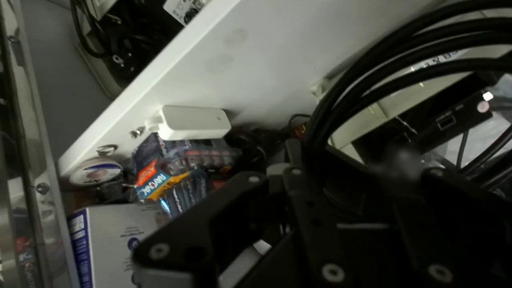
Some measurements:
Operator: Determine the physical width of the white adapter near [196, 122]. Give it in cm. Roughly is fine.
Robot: 3 cm
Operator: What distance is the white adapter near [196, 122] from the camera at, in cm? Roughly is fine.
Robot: 27 cm
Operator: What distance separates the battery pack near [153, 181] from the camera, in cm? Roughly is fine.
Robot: 26 cm
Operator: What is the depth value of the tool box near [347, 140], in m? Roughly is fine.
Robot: 0.27 m
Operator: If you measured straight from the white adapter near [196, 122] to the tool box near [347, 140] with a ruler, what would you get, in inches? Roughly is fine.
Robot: 5 in
